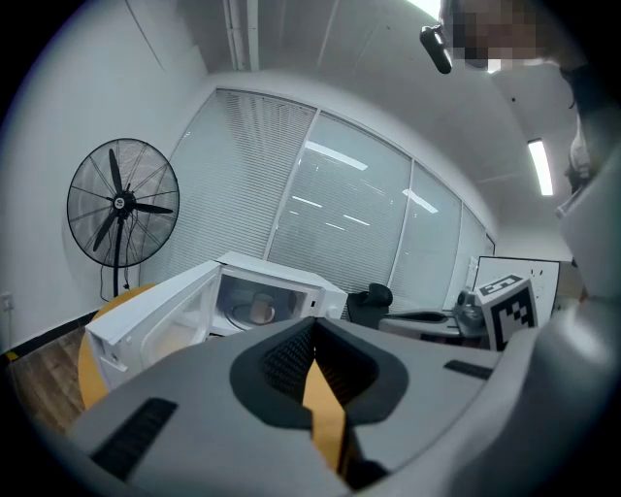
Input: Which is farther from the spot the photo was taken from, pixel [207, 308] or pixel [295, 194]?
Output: The farther one is pixel [295, 194].
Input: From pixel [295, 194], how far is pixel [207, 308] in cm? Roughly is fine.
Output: Best guess: 95 cm.
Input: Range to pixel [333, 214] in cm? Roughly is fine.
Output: I'd estimate 113 cm.
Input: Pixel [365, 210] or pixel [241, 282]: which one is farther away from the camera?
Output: pixel [365, 210]
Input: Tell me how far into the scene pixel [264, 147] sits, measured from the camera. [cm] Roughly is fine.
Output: It's about 101 cm away.
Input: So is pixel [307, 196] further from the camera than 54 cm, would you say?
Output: yes
